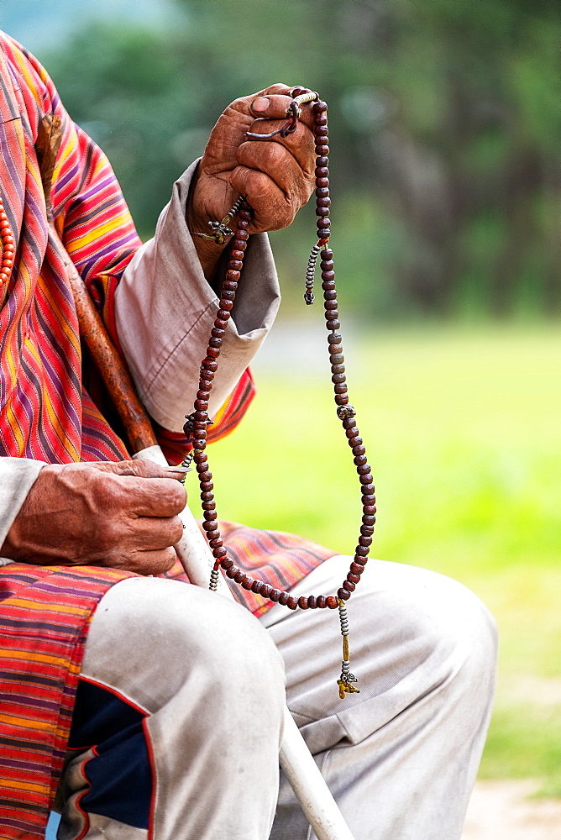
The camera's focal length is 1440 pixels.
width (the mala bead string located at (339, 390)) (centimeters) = 11
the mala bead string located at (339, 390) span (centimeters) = 47
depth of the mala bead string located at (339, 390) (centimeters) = 112
